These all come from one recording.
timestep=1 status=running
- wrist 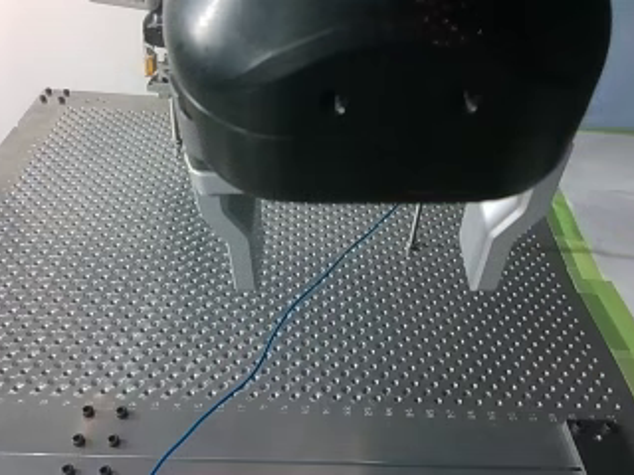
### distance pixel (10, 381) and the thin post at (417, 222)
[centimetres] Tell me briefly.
About 48.1 centimeters, straight-line.

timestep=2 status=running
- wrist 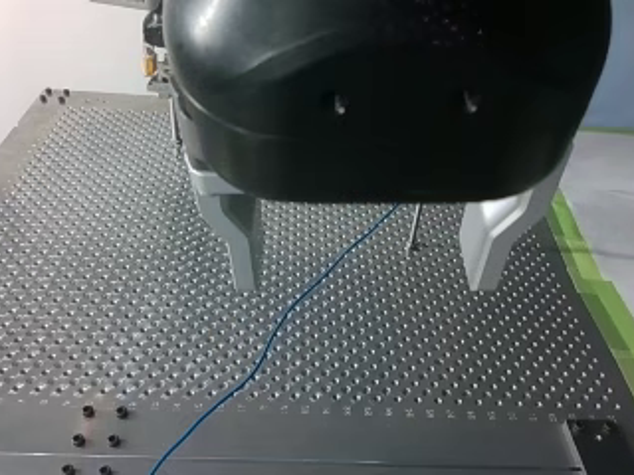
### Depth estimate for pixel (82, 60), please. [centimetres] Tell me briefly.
Maybe 149.3 centimeters.

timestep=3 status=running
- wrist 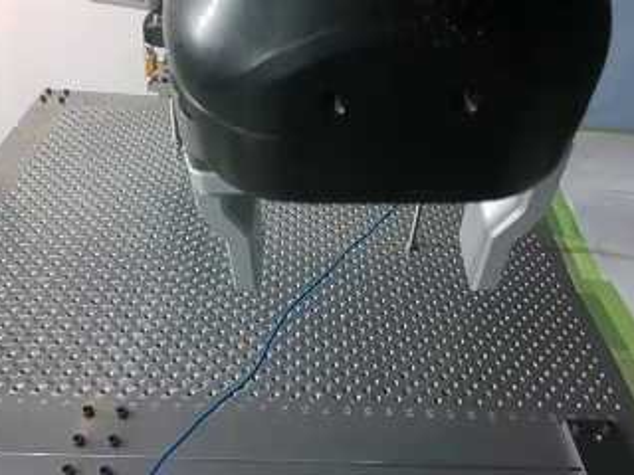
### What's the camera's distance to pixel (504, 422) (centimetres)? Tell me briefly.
Depth: 56.9 centimeters.

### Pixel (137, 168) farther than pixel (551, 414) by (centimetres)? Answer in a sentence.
That's about 29.9 centimeters.

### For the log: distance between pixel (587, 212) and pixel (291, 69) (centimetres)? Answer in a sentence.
It comes to 89.4 centimeters.

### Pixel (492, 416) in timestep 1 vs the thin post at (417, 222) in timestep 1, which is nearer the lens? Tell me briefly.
Pixel (492, 416) in timestep 1, I think.

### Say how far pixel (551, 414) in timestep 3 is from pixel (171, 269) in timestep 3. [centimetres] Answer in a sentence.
The distance is about 44.0 centimeters.

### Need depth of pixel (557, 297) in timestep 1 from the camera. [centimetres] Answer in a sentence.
It's 72.0 centimeters away.

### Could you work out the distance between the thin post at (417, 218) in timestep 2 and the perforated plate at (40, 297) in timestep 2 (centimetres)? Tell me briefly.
Estimated: 44.5 centimeters.

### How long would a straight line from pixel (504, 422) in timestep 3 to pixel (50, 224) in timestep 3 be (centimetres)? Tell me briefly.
approx 58.0 centimeters

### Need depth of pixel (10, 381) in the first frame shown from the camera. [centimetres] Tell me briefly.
About 56.6 centimeters from the camera.

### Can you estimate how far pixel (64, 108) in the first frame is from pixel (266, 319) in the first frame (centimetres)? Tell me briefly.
Approximately 59.6 centimeters.

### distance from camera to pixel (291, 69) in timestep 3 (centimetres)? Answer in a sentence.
That's 8.2 centimeters.

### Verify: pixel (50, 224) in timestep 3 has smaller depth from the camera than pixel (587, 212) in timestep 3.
yep

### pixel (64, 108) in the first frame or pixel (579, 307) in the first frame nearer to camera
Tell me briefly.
Should be pixel (579, 307) in the first frame.

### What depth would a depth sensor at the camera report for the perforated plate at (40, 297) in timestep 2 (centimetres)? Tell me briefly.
About 65.6 centimeters from the camera.

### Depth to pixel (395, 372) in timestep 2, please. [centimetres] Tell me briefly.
Depth: 60.9 centimeters.

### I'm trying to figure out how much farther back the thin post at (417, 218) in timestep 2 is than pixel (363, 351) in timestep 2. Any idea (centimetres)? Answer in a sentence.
The thin post at (417, 218) in timestep 2 is farther by 12.4 centimeters.

